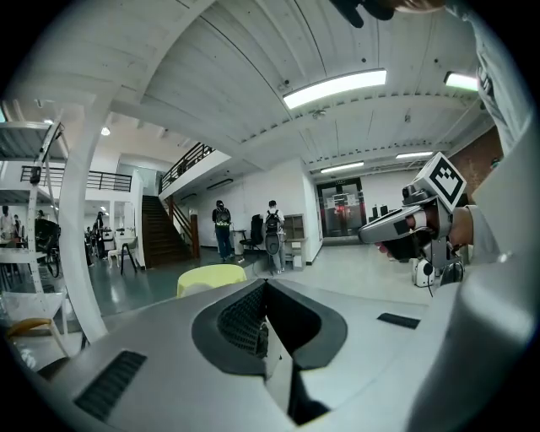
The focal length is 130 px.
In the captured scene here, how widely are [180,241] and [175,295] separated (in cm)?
286.4

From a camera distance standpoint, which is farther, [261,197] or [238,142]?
[261,197]

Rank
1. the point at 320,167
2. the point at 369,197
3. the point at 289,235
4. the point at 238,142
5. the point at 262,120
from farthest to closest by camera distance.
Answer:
the point at 369,197, the point at 320,167, the point at 289,235, the point at 238,142, the point at 262,120

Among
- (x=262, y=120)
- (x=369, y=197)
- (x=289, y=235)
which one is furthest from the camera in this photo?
(x=369, y=197)

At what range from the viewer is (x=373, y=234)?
0.145 metres

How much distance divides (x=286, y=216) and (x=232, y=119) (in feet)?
7.996

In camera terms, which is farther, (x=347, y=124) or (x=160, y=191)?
(x=160, y=191)

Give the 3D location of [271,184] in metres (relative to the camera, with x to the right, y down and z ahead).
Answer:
(0.095, -0.905, 3.592)

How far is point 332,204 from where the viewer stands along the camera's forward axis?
5.217 metres

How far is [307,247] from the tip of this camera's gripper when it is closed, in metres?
3.200

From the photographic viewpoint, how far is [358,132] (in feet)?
7.052

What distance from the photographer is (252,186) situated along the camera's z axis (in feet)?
12.814

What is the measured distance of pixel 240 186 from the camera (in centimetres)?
414.6

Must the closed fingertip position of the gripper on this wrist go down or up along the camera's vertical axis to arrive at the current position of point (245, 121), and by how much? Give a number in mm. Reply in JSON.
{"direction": "up", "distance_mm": 1665}

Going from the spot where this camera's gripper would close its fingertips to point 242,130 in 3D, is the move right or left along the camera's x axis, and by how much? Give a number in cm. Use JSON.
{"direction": "left", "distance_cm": 47.8}

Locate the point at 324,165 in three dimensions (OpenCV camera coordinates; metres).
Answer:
(1.757, -1.558, 3.616)

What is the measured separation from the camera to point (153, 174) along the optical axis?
18.879 ft

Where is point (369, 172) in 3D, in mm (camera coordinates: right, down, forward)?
(3900, -1668, 4002)

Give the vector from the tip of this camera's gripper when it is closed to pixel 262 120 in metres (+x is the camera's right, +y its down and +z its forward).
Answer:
(-0.095, -1.688, 1.760)

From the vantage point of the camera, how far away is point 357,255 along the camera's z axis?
10.254 ft

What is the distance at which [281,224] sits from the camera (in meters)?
2.734

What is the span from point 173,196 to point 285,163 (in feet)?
15.396

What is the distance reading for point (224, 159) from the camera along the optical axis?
267.1cm

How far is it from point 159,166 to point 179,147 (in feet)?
5.576

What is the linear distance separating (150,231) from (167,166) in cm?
509.7

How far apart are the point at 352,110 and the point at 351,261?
3.239 m
